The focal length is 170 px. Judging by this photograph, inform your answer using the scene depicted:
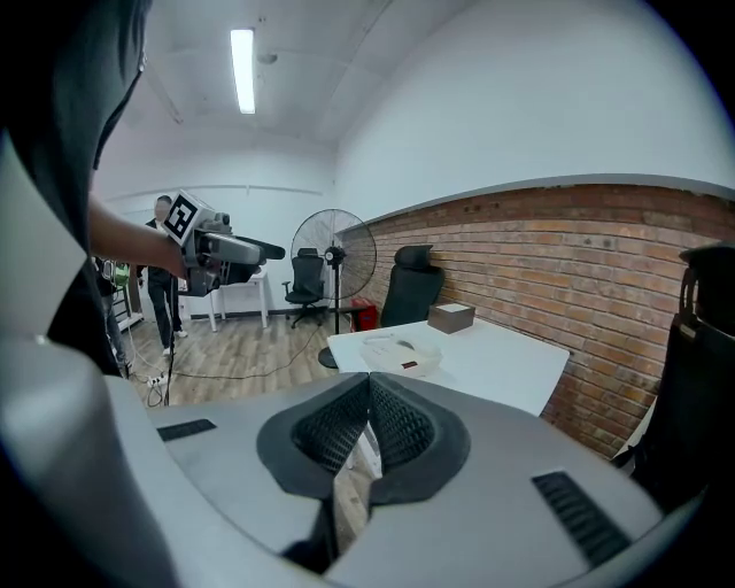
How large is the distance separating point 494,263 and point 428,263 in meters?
0.398

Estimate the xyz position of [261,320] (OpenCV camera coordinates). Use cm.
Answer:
(-175.2, 53.1, 257.1)

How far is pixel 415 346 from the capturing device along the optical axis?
456 mm

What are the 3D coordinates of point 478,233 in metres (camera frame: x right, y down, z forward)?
(0.648, -0.323, 0.893)

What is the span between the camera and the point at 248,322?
8.122 ft

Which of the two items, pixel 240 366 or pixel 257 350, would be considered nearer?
pixel 240 366

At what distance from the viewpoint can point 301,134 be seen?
2.469 meters

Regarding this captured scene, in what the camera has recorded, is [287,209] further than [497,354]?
Yes

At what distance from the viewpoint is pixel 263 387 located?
1.229 meters

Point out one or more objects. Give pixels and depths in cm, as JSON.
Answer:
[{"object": "telephone", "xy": [402, 354], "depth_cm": 44.1}]

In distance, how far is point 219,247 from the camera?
19.7cm

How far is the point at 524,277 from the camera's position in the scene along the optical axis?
2.224 ft

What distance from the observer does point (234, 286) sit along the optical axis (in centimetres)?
250.1

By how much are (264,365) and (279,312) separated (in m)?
1.506

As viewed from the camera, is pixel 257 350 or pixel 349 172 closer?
pixel 257 350

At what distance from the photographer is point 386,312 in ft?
4.670

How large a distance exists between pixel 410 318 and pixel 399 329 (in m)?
0.445

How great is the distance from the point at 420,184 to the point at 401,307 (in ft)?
2.991
